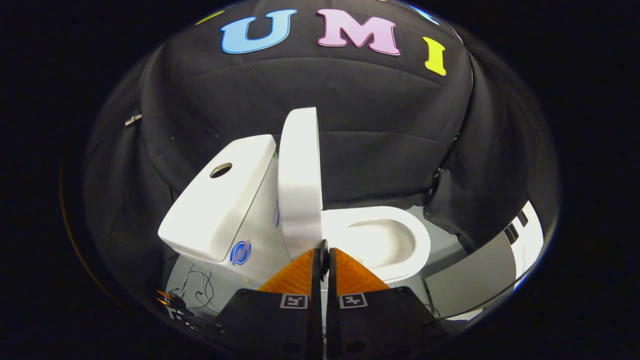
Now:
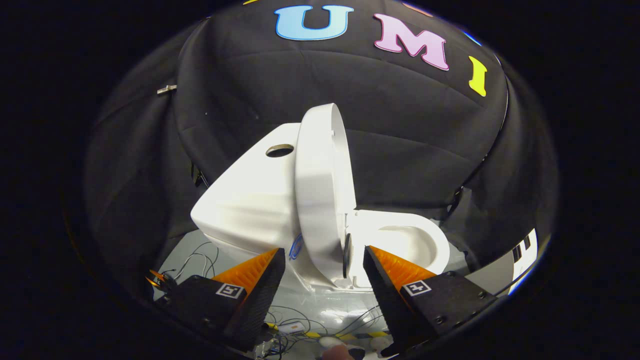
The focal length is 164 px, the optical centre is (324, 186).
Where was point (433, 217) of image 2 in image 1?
[415, 204]
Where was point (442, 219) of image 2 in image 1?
[425, 204]
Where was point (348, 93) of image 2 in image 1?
[298, 97]
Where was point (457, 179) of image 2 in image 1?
[432, 162]
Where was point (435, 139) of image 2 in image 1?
[398, 127]
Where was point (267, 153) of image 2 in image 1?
[211, 174]
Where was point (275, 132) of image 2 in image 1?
[225, 151]
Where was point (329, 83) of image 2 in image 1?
[277, 90]
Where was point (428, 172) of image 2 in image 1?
[398, 160]
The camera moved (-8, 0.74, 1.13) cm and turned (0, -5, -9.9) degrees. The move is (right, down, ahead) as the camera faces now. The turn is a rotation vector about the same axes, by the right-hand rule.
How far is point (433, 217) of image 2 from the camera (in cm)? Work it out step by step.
In image 1: (415, 204)
Lens distortion: too large to triangulate
Depth by eye: about 105.9 cm
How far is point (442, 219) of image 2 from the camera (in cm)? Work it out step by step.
In image 1: (425, 204)
Lens distortion: too large to triangulate
Depth by eye: about 102.6 cm
